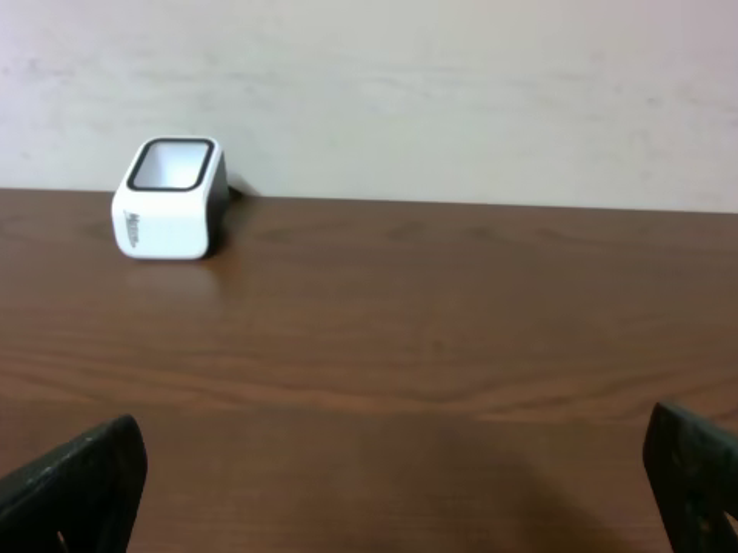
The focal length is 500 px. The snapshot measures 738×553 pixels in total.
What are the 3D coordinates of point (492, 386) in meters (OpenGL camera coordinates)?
(0.086, -0.076, -0.345)

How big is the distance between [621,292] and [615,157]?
0.209 m

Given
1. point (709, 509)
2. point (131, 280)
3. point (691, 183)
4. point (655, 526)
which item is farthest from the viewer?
point (691, 183)

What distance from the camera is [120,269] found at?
1.553ft

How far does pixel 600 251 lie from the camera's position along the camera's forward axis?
516mm

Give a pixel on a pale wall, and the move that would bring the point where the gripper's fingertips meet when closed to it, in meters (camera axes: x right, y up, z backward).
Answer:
(514,77), offset (0.155, 0.251, -0.440)

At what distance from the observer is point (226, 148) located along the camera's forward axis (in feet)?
1.940

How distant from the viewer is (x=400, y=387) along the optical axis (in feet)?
1.125

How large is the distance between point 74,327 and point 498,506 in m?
0.340

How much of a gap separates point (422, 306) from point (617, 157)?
1.088 ft

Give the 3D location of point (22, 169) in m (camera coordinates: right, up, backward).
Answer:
(-0.425, 0.131, -0.620)

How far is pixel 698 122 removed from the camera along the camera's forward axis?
54.9 cm

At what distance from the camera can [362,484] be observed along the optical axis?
0.277 m

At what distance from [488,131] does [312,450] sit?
0.417 meters

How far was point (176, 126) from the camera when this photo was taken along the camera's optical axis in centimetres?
58.0

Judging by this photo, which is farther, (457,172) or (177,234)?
(457,172)

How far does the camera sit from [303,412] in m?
0.323

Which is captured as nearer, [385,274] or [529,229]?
[385,274]
